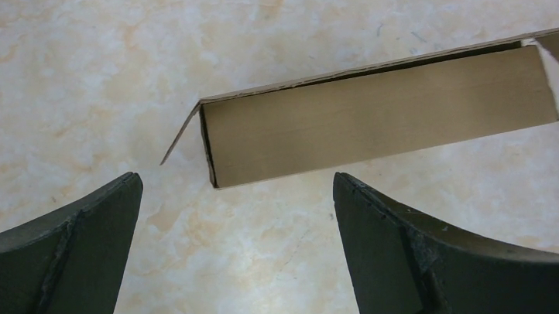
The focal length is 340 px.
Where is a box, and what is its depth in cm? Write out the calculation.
Position in the image: (332, 119)
Opposite edges: (354, 68), (372, 158)
Span in the image = √((372 − 354)² + (158 − 68)²) = 92 px
Real span ≈ 6.6 cm
Distance = focal length × real span / span in the image = 340 × 6.6 / 92 = 24.4 cm
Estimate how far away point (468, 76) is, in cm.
24.3
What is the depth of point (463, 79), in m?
0.243
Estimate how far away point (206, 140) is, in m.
0.232
